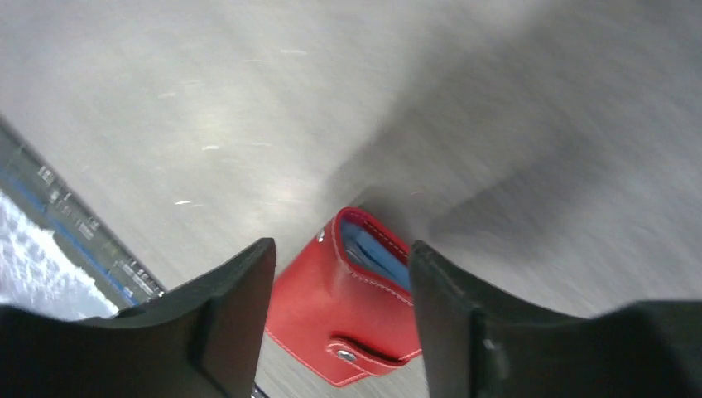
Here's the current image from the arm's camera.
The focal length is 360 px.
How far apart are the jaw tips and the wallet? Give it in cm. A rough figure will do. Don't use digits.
Four centimetres
